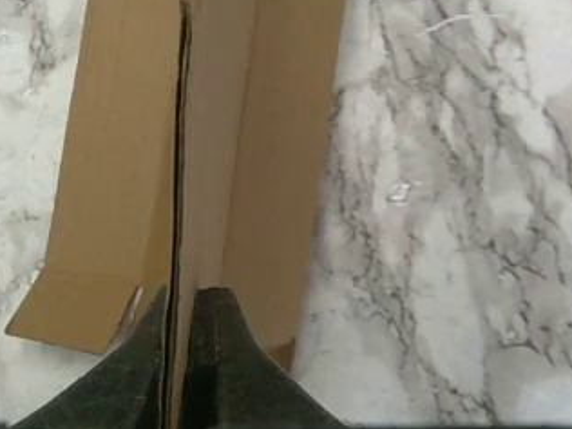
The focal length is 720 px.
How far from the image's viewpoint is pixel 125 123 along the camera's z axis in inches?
12.15

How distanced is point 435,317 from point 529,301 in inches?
1.48

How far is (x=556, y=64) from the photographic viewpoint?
31.4 cm

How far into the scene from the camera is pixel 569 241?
0.298 metres

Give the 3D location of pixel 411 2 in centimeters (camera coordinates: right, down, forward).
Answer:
(5.6, -9.6, 32.6)

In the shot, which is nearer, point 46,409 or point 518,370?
point 46,409

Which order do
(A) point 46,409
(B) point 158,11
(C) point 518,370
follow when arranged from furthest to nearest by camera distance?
(B) point 158,11 → (C) point 518,370 → (A) point 46,409

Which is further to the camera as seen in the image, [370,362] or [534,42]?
[534,42]

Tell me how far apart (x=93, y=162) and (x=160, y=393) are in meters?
0.237

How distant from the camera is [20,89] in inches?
13.23

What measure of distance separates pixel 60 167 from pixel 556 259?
21.8cm

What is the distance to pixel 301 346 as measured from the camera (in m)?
0.299

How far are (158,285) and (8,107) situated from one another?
0.118 meters

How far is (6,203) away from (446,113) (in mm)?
204

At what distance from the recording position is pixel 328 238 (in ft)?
1.008

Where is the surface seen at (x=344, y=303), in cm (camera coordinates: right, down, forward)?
(2.4, 3.7, 30.1)

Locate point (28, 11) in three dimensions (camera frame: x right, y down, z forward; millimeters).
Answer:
(-129, -101, 345)

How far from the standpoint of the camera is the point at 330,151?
0.316m

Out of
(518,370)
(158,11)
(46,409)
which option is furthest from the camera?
(158,11)

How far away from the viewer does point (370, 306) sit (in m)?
0.300

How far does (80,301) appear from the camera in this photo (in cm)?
30.0

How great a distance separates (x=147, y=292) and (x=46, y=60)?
0.416ft
